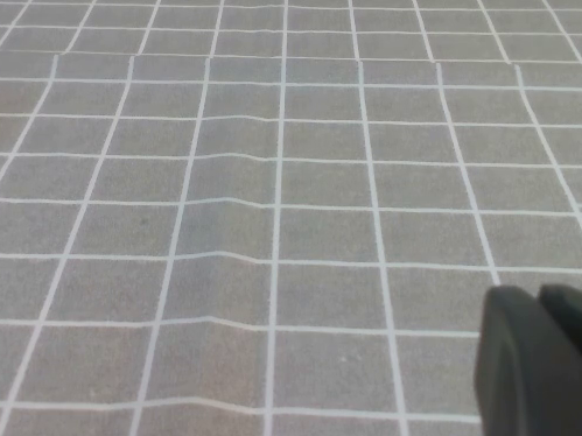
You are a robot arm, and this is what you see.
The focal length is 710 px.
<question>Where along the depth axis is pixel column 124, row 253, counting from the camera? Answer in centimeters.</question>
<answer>33.3 centimeters</answer>
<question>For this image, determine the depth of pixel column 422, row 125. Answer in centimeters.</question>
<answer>42.5 centimeters</answer>
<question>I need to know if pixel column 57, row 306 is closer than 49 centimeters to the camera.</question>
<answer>yes</answer>
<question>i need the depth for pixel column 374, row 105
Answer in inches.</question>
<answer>17.4 inches</answer>
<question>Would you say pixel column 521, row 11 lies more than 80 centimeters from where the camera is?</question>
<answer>no</answer>
